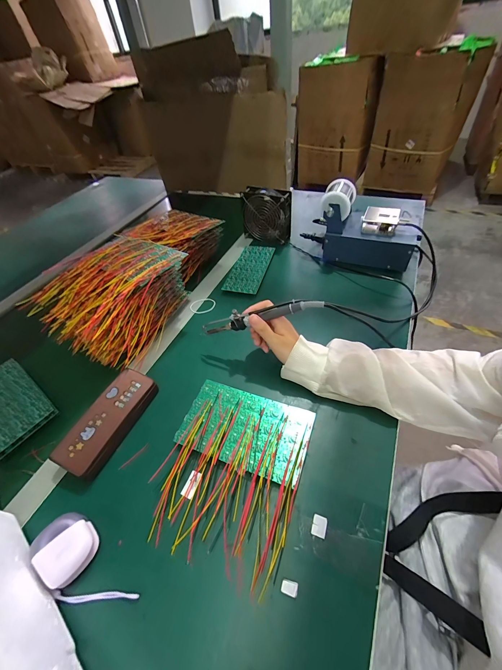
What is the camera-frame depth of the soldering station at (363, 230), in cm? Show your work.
Opposite edges: (314, 218), (415, 249)
True size parallel to the image plane ≈ 23.4 cm
Size in pixels = √((415 − 314)² + (249 − 218)²) = 106 px
Focal length ≈ 270 px
Depth = focal length × true size / size in pixels = 270 × 23.4 / 106 = 59.6 cm
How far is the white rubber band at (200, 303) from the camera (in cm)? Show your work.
Opposite edges: (190, 309), (215, 303)
True size parallel to the image plane ≈ 5.7 cm
Size in pixels = √((215 − 190)² + (309 − 303)²) = 26 px
Depth = focal length × true size / size in pixels = 270 × 5.7 / 26 = 59.2 cm
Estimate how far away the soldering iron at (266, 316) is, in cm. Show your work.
Opposite edges: (203, 326), (324, 305)
True size parallel to the image plane ≈ 18.7 cm
Size in pixels = √((324 − 203)² + (326 − 305)²) = 123 px
Depth = focal length × true size / size in pixels = 270 × 18.7 / 123 = 41.0 cm
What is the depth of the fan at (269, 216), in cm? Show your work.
Opposite edges: (266, 188), (266, 245)
True size parallel to the image plane ≈ 14.1 cm
Size in pixels = 245 − 188 = 57 px
Depth = focal length × true size / size in pixels = 270 × 14.1 / 57 = 66.8 cm
